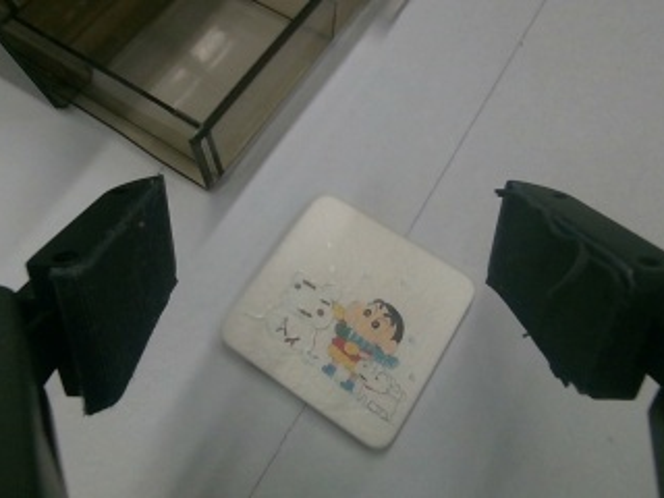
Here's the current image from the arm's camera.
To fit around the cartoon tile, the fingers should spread 6 centimeters.
